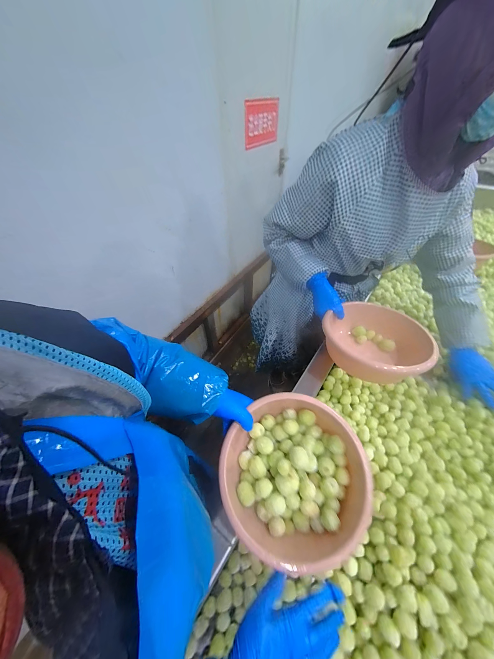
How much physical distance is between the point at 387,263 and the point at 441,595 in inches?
26.12

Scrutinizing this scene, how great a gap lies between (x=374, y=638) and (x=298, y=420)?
1.214 feet

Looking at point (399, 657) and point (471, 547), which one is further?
point (471, 547)

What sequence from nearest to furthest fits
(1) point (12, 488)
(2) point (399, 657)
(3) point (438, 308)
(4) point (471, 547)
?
(1) point (12, 488)
(2) point (399, 657)
(4) point (471, 547)
(3) point (438, 308)

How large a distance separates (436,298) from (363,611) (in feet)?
2.489

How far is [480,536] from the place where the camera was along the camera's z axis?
45.1 cm

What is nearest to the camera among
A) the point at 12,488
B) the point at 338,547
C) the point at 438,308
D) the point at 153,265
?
the point at 12,488

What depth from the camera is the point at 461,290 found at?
2.052ft

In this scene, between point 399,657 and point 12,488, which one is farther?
point 399,657

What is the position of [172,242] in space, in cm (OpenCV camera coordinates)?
(-37.1, -43.2, 109.8)

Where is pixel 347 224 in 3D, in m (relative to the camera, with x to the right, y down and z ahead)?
(0.229, -0.239, 0.503)

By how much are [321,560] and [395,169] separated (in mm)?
680

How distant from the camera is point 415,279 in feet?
3.457

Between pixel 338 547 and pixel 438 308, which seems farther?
pixel 438 308

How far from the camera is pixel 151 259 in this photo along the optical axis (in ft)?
3.435

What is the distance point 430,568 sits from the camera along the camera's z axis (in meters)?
0.410

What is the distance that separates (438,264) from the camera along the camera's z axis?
62.4 cm

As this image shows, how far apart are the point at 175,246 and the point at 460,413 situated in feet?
4.184

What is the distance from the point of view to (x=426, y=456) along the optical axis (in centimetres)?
56.3

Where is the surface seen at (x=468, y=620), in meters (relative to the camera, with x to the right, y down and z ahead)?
(0.368, 0.484, 0.367)

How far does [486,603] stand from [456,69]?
875mm

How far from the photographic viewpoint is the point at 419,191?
1.453 feet

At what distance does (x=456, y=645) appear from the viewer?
1.168 ft
